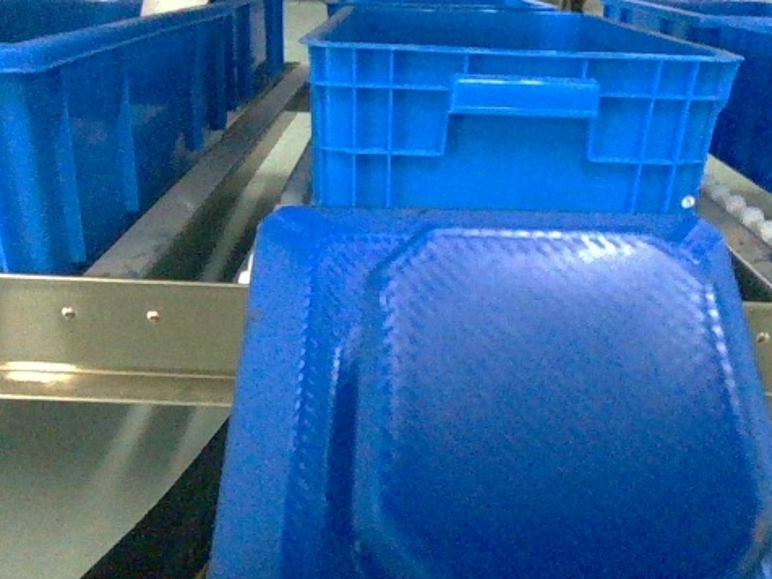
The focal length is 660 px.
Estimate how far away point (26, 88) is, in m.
0.39
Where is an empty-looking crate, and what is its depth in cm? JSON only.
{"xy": [33, 122], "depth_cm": 40.2}
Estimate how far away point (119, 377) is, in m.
0.46
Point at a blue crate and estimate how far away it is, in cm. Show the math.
Location: (446, 107)
Edges: (312, 105), (718, 112)
Apparent size = √((718 − 312)² + (112 − 105)²) = 406 px
Actual size ≈ 29.7 cm
Distance from the camera = focal length × actual size / apparent size = 660 × 29.7 / 406 = 48.3 cm
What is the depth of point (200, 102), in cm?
72.2
